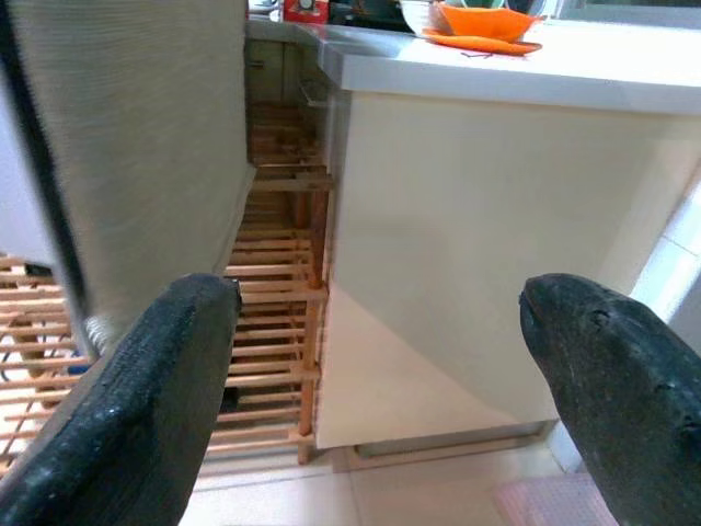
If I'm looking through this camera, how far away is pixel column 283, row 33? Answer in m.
0.847 metres
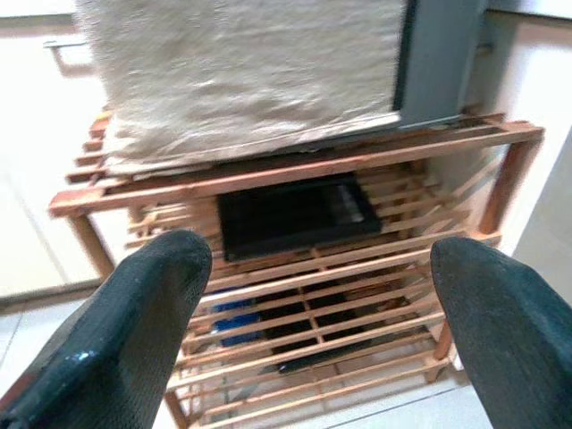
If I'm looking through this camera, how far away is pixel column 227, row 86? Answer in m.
0.353 metres
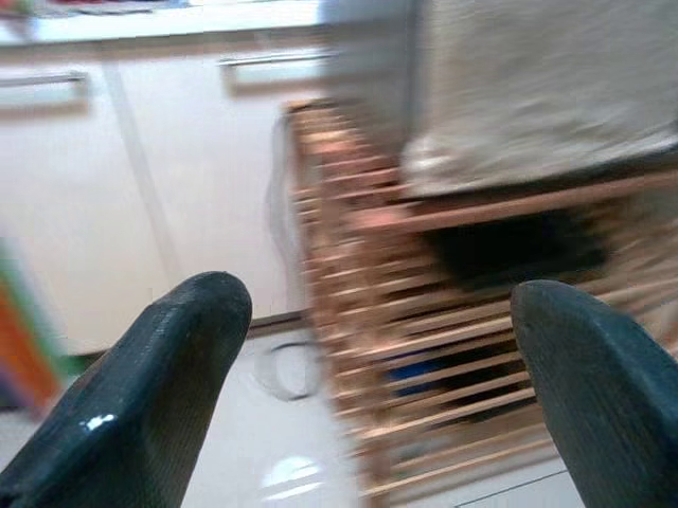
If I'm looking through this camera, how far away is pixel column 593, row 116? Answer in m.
0.452 metres
